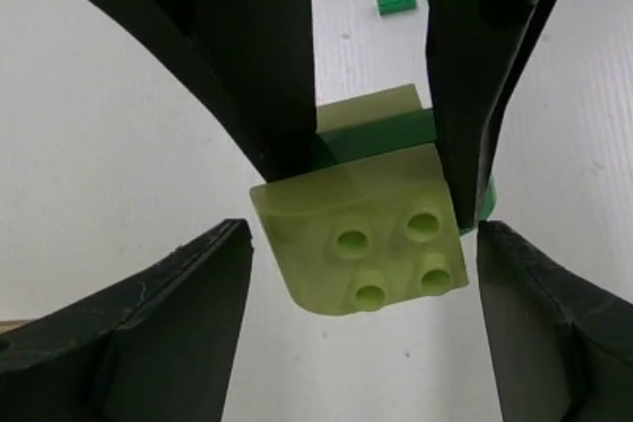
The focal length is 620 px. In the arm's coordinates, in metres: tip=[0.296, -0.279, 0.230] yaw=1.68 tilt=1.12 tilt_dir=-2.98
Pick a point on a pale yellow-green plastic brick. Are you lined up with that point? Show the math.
Pale yellow-green plastic brick: pixel (362, 235)
Where the gripper would land if lowered straight down: (358, 233)
Error right in the picture ≈ 0.002 m
Error up in the picture ≈ -0.001 m
Picture right, in the arm's axes = (cos(yaw), sin(yaw)) = (cos(1.68), sin(1.68)) = (-0.109, 0.994)
Picture up, in the arm's axes = (-sin(yaw), cos(yaw)) = (-0.994, -0.109)
Move = error right × picture right + error up × picture up = 0.002 × (-0.109, 0.994) + (-0.001) × (-0.994, -0.109) = (0.001, 0.002) m
Goal = tip + move = (0.296, -0.279) + (0.001, 0.002) = (0.297, -0.277) m
Length of the move = √(0.001² + 0.002²) = 0.002 m
Lined up (within 0.02 m)? 0.002 < 0.02, so yes
